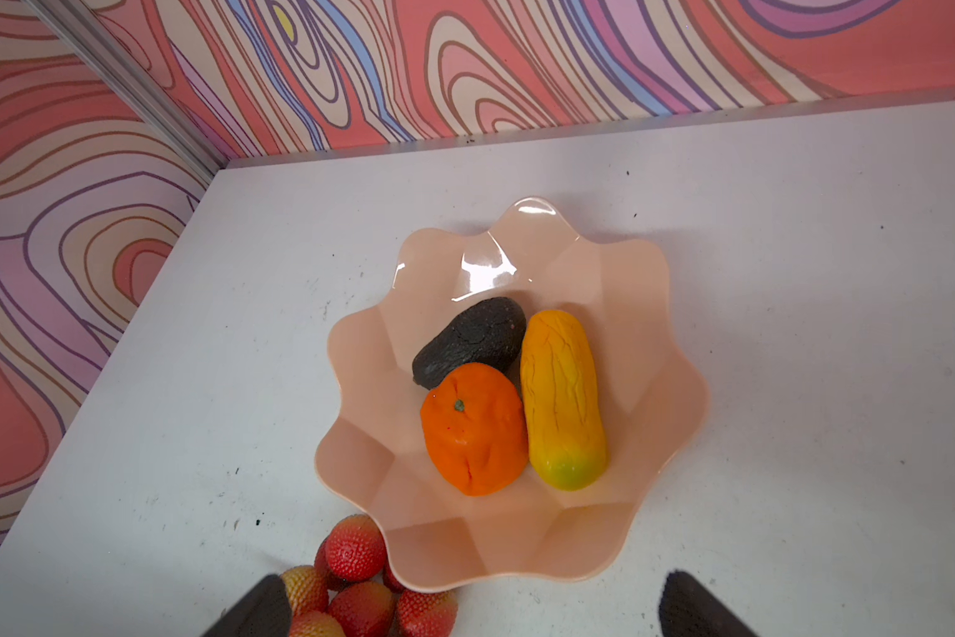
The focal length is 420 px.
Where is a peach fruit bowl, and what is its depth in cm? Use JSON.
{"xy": [477, 554], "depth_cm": 24.7}
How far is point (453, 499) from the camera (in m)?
0.289
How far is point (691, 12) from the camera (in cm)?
34.9
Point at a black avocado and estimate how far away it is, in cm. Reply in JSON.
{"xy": [468, 340], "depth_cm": 30.0}
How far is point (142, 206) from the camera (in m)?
0.599
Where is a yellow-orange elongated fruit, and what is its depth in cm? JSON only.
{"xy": [562, 399], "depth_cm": 25.7}
